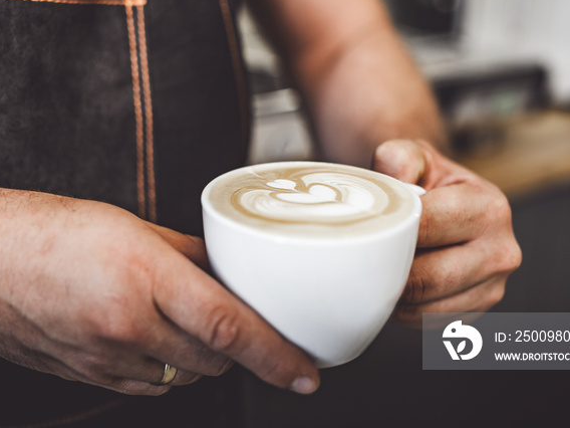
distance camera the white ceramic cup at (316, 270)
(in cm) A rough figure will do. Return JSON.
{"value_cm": 31}
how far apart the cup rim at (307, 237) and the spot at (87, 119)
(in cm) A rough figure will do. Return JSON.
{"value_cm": 21}
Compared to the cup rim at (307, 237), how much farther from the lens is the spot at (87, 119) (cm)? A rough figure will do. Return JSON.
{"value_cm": 15}
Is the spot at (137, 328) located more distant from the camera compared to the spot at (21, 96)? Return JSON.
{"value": false}
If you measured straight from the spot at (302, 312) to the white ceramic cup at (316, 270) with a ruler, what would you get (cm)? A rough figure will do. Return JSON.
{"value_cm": 3}
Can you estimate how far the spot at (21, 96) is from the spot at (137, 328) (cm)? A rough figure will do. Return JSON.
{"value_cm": 19}
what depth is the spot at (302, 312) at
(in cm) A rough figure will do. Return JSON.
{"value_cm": 32}
